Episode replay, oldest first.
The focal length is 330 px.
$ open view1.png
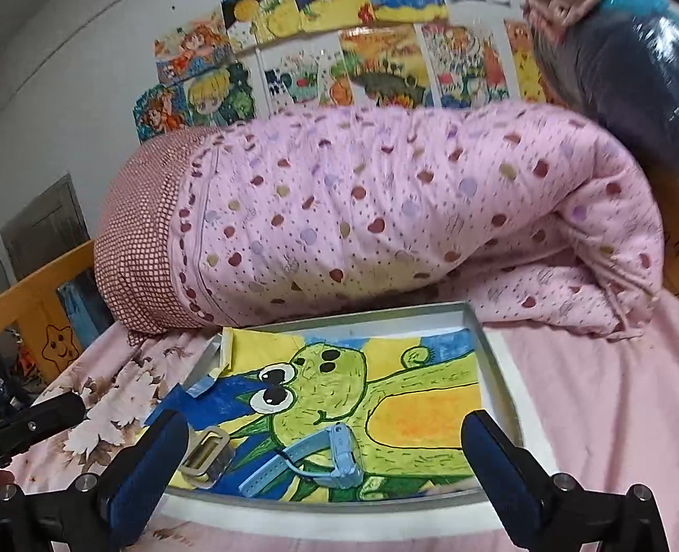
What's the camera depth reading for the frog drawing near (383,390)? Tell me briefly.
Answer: I'd estimate 0.330 m.
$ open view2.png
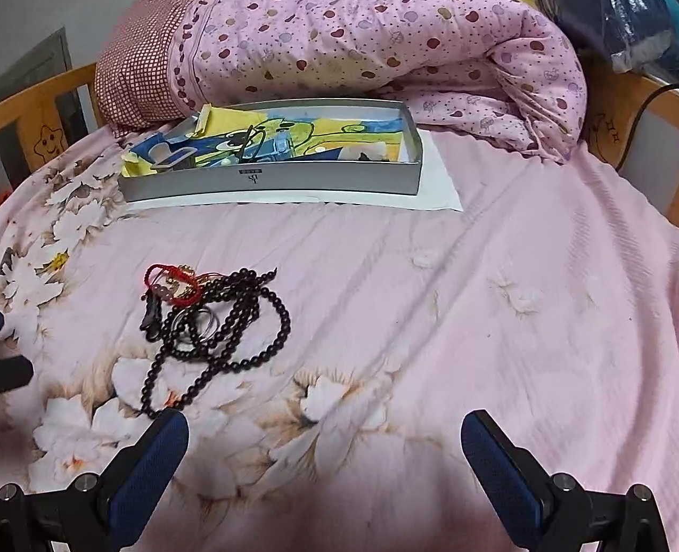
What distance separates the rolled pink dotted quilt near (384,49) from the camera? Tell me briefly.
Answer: The camera is 0.386 m from the rolled pink dotted quilt near (384,49).
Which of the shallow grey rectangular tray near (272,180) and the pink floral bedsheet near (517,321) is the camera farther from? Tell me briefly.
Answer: The shallow grey rectangular tray, by depth.
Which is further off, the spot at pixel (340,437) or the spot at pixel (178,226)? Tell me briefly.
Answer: Probably the spot at pixel (178,226).
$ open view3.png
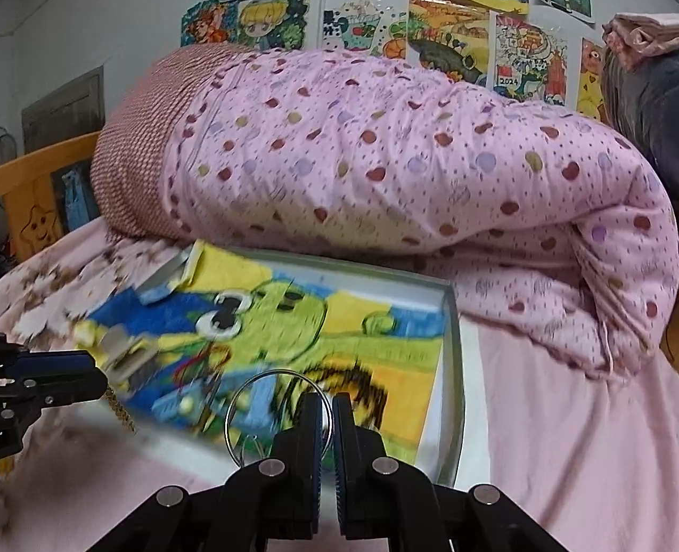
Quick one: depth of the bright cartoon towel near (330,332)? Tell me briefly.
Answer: Maybe 0.333 m.
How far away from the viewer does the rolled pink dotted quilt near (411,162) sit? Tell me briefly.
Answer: 0.299 m from the camera.
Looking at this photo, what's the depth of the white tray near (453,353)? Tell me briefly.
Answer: Maybe 0.284 m.
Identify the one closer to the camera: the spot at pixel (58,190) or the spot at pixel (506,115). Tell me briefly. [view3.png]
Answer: The spot at pixel (506,115) is in front.
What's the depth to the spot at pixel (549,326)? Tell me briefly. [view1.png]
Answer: The spot at pixel (549,326) sits about 0.352 m away.
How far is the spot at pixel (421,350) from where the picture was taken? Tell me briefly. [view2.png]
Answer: I'd say 0.168 m.
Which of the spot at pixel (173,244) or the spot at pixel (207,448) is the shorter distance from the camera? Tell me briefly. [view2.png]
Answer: Looks like the spot at pixel (207,448).
